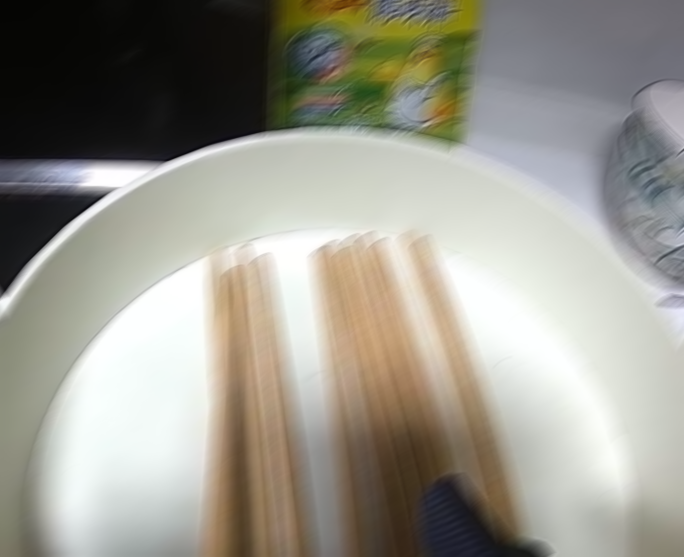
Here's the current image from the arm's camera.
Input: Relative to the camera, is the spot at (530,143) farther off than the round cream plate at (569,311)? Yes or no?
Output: yes
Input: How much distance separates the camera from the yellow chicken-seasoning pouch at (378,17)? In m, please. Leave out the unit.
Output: 0.327
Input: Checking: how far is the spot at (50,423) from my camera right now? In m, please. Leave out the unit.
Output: 0.211
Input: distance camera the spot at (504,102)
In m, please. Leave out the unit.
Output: 0.391
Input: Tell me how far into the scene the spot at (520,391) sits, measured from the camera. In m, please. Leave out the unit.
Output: 0.262
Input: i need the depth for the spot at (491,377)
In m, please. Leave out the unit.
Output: 0.264
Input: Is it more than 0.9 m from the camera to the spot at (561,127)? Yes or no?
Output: no
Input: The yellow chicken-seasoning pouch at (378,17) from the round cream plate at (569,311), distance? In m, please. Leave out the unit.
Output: 0.195
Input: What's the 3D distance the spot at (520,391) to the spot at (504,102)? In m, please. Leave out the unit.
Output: 0.217
